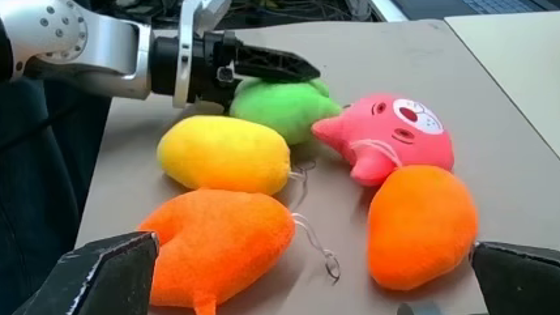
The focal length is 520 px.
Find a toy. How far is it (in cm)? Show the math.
Location: (384, 132)
Opposite edges: (333, 148), (443, 127)
Span in pixels = sqrt((443 - 333)**2 + (148 - 127)**2) = 112 px
Physical span ~ 8.4 cm
Distance = focal length * physical span / span in pixels = 520 * 8.4 / 112 = 39.0 cm
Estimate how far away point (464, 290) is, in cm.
32.1
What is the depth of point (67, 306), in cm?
6.6
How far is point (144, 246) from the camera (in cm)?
9.6
